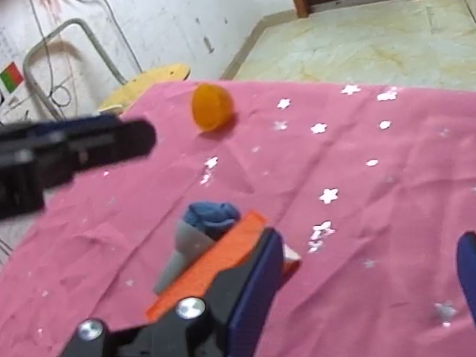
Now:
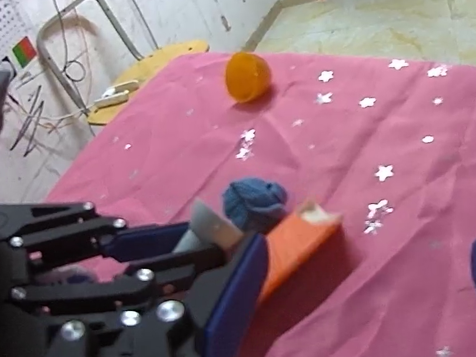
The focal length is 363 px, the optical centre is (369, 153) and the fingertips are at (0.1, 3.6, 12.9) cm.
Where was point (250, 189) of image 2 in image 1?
[206, 207]
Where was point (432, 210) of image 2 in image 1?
[370, 230]
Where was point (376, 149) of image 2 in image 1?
[323, 174]
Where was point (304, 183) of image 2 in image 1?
[257, 206]
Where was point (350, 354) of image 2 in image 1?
out of view
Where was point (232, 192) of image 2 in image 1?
[190, 212]
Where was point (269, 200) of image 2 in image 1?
[223, 216]
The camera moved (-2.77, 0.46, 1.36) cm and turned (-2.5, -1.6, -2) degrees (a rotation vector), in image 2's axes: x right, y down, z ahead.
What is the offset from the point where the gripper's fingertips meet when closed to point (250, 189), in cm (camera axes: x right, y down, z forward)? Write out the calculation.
Match in image 1: (206, 207)
Lens distortion: too large to triangulate
Depth ≈ 18.2 cm
Right of the camera ≈ -6.2 cm
Down from the camera ≈ 1.9 cm
Offset = (right, down, depth) − fingertips = (-6.2, 1.9, 18.2) − (0.1, 3.6, 12.9) = (-6.3, -1.7, 5.3) cm
Between the fingers? no
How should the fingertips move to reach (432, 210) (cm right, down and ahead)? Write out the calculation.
Match in image 1: (370, 230)
Lens distortion: small
With the camera's turn undone = (370, 230) rotated by (2.5, 1.6, 2) degrees = (378, 214)
Parallax in x = 378 − 432 = -54 px
Pixels from centre = 378 − 369 = 9 px
Depth = (focal length × move right − pixels from centre × move ahead) ÷ parallax = (363 × (-2.77) − 9 × 1.36) ÷ (-54) = (-1005.51 − 12.24) ÷ (-54) = -1017.75 ÷ (-54) = 18.8 cm
Right of the camera = (x − centre x) × depth ÷ focal length = (432 − 369) × 18.8 ÷ 363 = 3.3 cm
Down from the camera = (y − centre y) × depth ÷ focal length = (210 − 153) × 18.8 ÷ 363 = 3.0 cm
Offset = (right, down, depth) − fingertips = (3.3, 3.0, 18.8) − (0.1, 3.6, 12.9) = (3.2, -0.6, 5.9) cm
Between the fingers? no
